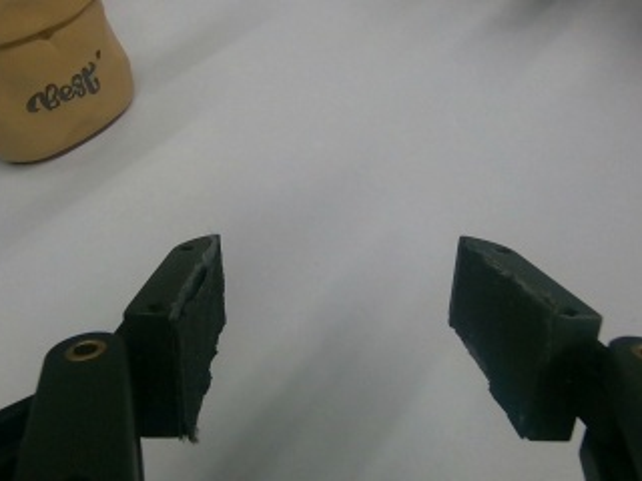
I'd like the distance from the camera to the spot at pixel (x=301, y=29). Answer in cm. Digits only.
27.4
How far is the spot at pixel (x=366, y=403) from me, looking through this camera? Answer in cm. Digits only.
16.1
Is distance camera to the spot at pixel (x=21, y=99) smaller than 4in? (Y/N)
N.
